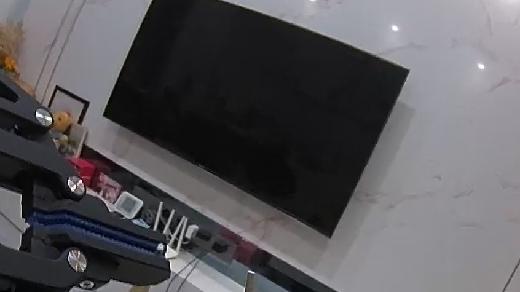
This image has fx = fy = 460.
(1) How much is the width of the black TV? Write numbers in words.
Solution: Sixty-nine centimetres.
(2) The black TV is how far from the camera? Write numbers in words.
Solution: One hundred seventy-nine centimetres.
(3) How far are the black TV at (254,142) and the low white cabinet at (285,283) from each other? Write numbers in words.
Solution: Fifty-eight centimetres.
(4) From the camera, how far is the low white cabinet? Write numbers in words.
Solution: One hundred eighty-seven centimetres.
